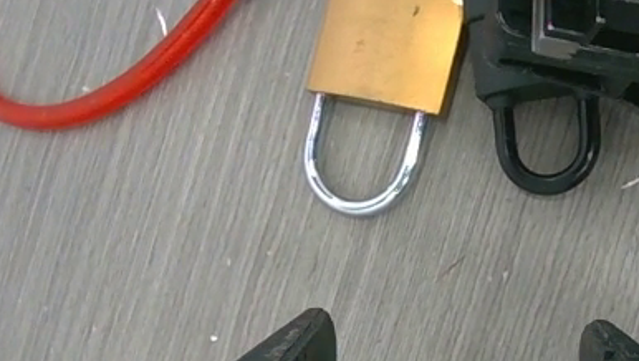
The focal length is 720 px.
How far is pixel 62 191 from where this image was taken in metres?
0.411

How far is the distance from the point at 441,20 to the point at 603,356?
0.209m

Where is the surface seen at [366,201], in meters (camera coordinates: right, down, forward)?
(0.021, 0.009, 0.309)

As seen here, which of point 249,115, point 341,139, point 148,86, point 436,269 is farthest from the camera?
point 148,86

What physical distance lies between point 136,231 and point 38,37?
5.21 inches

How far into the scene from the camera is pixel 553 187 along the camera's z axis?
0.874 ft

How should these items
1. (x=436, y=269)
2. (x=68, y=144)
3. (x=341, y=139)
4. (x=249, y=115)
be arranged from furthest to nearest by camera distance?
(x=68, y=144) → (x=249, y=115) → (x=341, y=139) → (x=436, y=269)

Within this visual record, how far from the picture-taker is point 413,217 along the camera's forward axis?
0.308 meters

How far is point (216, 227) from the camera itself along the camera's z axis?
358mm

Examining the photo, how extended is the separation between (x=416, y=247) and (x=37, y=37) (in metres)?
0.257

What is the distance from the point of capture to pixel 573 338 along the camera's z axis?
265mm

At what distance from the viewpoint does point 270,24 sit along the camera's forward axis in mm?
362

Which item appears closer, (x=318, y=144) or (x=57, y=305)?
(x=318, y=144)

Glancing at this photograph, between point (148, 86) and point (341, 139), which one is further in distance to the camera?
point (148, 86)

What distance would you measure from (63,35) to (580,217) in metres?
0.299

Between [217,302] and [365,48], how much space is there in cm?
13.7

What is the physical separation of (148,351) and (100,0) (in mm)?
189

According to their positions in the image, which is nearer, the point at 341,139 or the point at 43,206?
the point at 341,139

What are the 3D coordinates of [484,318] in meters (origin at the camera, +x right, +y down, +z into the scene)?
(0.067, 0.056, 0.284)

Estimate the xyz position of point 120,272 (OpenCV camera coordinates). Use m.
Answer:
(-0.097, 0.047, 0.382)

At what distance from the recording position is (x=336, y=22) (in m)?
0.324

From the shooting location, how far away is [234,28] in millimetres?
372

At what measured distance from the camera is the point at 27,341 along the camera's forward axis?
1.329 ft
